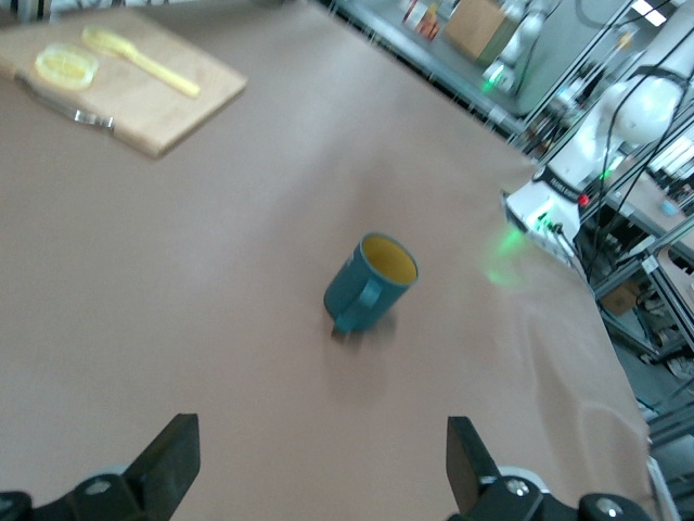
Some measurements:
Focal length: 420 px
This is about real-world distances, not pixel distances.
If I drew a straight line from the point at (596,488) to the point at (279,472), how long would it be?
44.0 cm

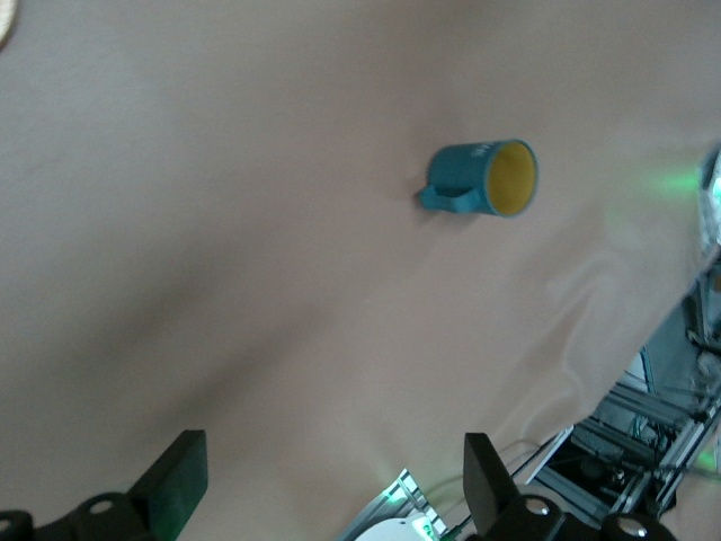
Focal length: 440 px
If I drew a straight line from the point at (484,491) to the point at (95,174), how long would it be?
35.4 cm

